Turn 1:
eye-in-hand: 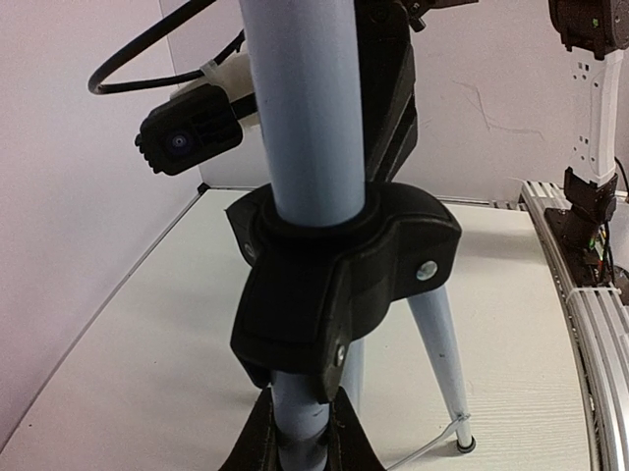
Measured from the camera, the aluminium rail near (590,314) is 33.9 cm away.
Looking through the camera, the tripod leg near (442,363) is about 12.6 cm away.
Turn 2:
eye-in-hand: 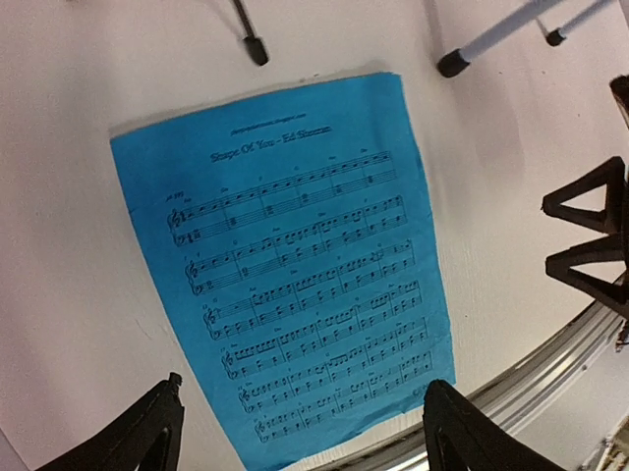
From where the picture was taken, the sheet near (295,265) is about 23.7 cm away.
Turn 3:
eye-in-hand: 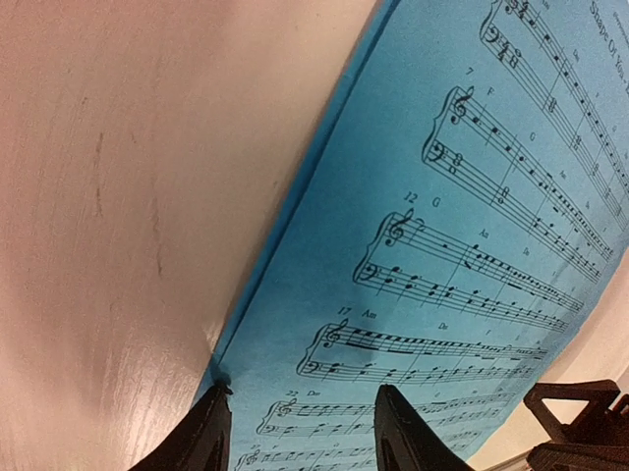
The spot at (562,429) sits 16.5 cm from the camera.
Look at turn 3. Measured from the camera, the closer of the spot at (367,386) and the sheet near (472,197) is the sheet near (472,197).
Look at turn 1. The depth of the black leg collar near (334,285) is 6.1 cm.
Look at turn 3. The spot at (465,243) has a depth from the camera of 9.4 cm.
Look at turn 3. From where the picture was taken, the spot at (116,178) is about 6.1 cm away.
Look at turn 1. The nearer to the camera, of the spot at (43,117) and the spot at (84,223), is the spot at (43,117).
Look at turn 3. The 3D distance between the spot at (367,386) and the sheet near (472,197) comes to 7.3 cm.
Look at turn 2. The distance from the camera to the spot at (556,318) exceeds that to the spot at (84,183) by 15.1 cm.
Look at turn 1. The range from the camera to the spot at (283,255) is 6.6 cm.
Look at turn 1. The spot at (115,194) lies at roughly 52.7 cm from the camera.
